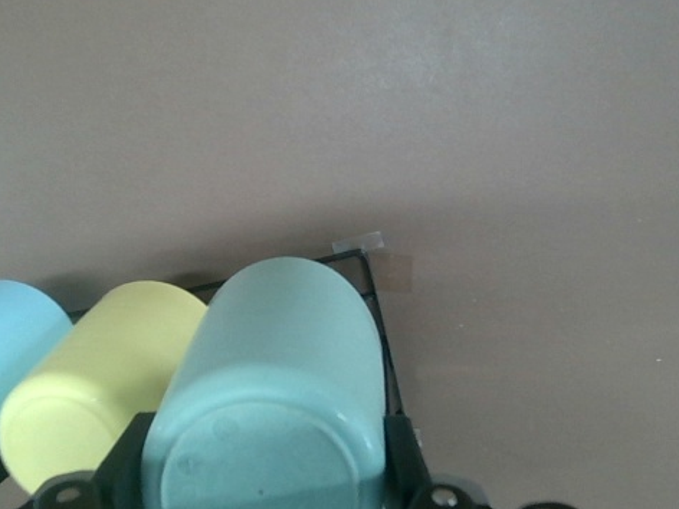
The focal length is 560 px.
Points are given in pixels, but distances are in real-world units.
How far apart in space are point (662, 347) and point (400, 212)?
0.179m

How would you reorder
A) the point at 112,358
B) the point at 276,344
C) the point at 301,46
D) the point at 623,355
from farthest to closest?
1. the point at 623,355
2. the point at 301,46
3. the point at 112,358
4. the point at 276,344

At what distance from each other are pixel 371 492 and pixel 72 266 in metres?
0.293

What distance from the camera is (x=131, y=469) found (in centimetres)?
12.7

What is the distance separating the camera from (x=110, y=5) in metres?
0.317

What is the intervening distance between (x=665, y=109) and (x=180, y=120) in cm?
28.0

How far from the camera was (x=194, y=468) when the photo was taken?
0.395 feet

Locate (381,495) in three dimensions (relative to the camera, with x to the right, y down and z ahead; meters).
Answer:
(0.009, 0.054, 0.127)

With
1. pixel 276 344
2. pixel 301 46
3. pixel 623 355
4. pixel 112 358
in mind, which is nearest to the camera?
pixel 276 344

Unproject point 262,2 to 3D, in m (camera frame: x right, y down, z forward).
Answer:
(-0.044, -0.146, 0.314)

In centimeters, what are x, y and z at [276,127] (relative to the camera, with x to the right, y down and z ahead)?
(-3.7, -7.6, 32.8)

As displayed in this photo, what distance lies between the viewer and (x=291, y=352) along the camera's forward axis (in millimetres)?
131

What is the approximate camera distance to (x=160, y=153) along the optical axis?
0.334 metres

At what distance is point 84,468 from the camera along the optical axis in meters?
0.203

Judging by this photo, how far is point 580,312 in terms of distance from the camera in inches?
13.52

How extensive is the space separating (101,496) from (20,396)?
104mm

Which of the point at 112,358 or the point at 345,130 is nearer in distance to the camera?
the point at 112,358

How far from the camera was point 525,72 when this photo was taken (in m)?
0.317

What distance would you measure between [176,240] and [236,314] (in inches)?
7.99

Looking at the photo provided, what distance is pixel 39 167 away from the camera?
1.110ft

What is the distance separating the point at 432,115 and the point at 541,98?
0.062 meters

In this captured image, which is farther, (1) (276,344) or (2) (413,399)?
(2) (413,399)

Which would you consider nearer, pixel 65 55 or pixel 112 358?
pixel 112 358
